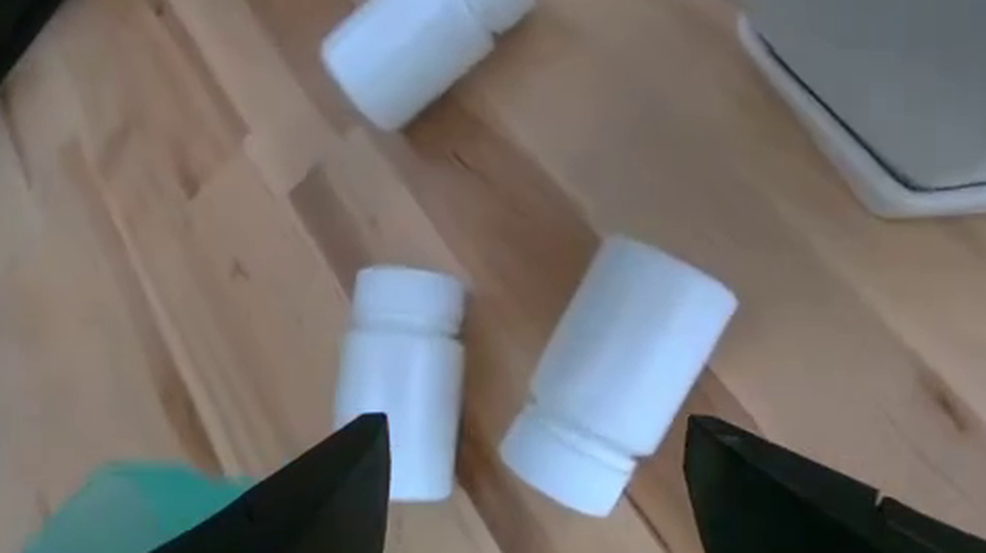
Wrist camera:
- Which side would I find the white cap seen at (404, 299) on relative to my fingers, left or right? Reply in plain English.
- With respect to the fingers, the white cap seen at (404, 299) is located on the left.
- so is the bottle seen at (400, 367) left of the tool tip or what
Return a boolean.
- True
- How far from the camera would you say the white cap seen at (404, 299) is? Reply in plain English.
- Seen from the camera, the white cap seen at (404, 299) lies at a depth of 20.6cm.
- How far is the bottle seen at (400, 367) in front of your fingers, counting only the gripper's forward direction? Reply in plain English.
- The forward distance from the fingertips along the gripper's pointing direction to the bottle seen at (400, 367) is 8.9cm.
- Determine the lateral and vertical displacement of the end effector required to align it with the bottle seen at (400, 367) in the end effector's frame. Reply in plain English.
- Aligning the claw with the bottle seen at (400, 367) in the gripper's own frame takes 3.6cm left and 2.8cm down.
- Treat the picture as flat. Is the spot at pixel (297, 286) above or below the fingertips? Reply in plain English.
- In the picture, the spot at pixel (297, 286) is above the fingertips.
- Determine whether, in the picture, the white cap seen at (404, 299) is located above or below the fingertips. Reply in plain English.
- In the picture, the white cap seen at (404, 299) is above the fingertips.
